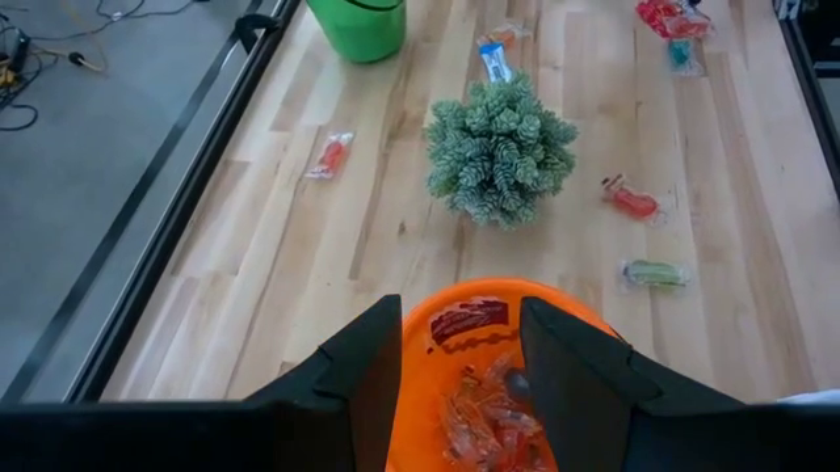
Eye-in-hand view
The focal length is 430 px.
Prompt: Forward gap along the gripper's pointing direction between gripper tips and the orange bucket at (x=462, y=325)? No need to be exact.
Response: The orange bucket at (x=462, y=325): 0.19 metres.

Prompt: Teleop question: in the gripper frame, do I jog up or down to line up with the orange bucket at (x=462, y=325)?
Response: Shift down.

